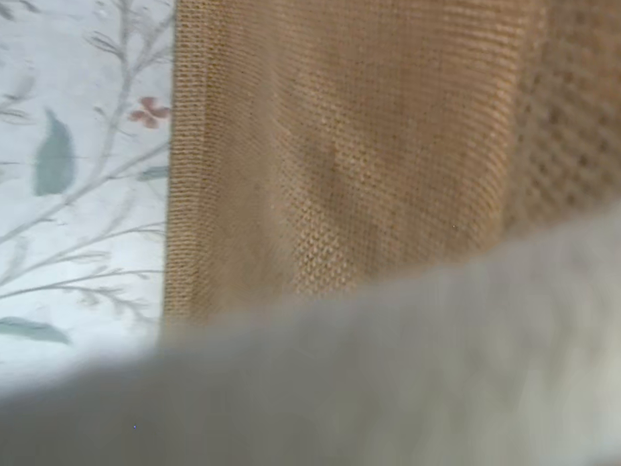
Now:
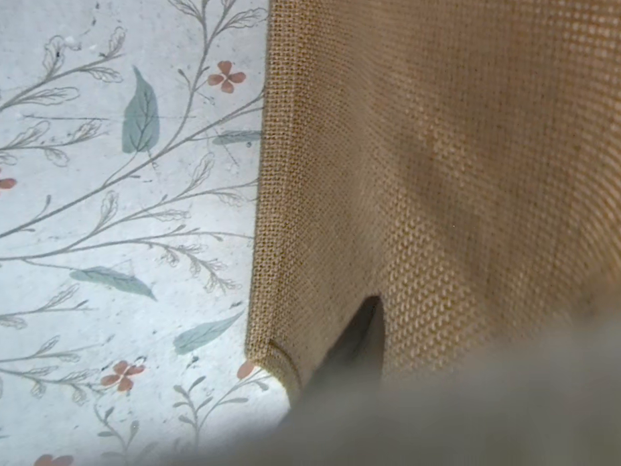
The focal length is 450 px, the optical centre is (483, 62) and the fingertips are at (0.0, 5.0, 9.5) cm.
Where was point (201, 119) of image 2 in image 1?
[123, 157]
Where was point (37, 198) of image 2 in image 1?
out of view
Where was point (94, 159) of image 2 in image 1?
[1, 205]
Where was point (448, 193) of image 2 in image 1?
[349, 203]
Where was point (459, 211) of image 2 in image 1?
[359, 221]
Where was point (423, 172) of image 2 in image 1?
[326, 183]
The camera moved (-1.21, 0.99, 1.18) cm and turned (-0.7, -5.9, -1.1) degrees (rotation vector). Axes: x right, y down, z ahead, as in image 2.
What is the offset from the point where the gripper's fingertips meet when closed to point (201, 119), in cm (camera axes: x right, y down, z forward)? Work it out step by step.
Match in image 1: (123, 157)
Lens distortion: small, but non-square pixels can throw off triangulation
Depth by eye: about 21.0 cm
Right of the camera: about -13.2 cm
Down from the camera: about 2.5 cm
Offset = (right, down, depth) - fingertips = (-13.2, 2.5, 21.0) - (0.0, 5.0, 9.5) = (-13.2, -2.5, 11.5) cm
Between the fingers? no
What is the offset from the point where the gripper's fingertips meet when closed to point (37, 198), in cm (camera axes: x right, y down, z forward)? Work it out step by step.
Match in image 1: out of view, so can't triangulate
Depth by eye: about 18.5 cm
Right of the camera: about -18.4 cm
Down from the camera: about 5.3 cm
Offset = (right, down, depth) - fingertips = (-18.4, 5.3, 18.5) - (0.0, 5.0, 9.5) = (-18.4, 0.3, 9.0) cm
Between the fingers? no
